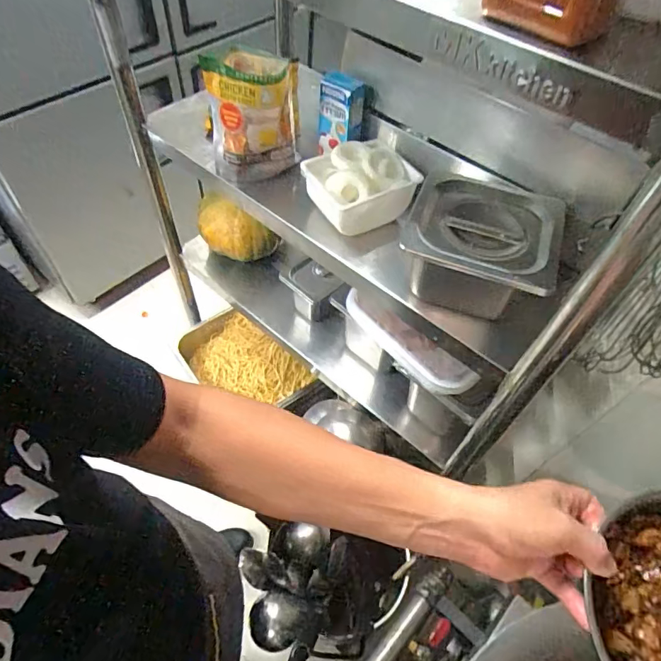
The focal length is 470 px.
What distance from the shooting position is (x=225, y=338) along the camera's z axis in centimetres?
124.9

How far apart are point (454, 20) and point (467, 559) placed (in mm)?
433

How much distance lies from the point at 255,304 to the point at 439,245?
0.579 metres

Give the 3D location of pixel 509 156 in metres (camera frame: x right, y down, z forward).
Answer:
(0.243, -0.236, 0.635)

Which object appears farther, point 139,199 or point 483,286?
point 139,199

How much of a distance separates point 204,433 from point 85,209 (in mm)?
1864

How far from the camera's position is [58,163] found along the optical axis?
1.885 m

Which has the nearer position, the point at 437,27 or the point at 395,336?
the point at 437,27

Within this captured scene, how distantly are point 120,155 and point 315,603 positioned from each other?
163.2 centimetres

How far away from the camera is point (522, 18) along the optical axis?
0.341 metres

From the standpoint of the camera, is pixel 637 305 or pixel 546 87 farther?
pixel 637 305

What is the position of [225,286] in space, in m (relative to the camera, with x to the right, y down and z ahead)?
(-0.239, -0.099, 1.063)

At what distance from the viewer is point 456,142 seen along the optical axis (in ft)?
2.148

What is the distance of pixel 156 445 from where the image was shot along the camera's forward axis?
1.245 ft

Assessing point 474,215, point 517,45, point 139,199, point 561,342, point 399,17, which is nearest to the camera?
point 517,45

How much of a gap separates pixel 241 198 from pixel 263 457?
47.1cm

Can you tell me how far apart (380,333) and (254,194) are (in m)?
0.286

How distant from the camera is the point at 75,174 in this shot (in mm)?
1867

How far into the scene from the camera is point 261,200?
2.303 ft

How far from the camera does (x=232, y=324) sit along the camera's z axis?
49.96 inches

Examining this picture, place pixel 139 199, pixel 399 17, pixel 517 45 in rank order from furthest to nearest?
1. pixel 139 199
2. pixel 399 17
3. pixel 517 45

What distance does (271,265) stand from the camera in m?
1.085

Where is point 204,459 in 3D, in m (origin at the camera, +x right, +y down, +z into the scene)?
(-0.104, 0.107, 0.388)
